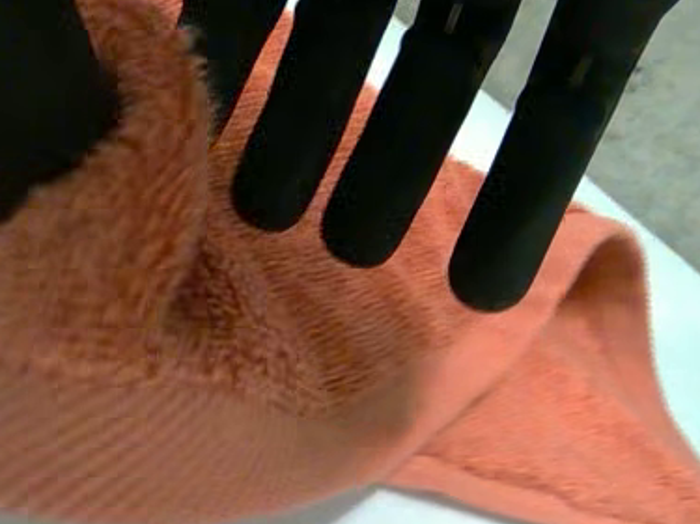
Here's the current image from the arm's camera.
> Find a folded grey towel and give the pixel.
Folded grey towel not visible.
> From this vantage point, how far off is the orange towel located at (603, 448) in centimeters? Roughly is fine. Just the number.
20
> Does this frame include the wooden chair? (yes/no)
No.
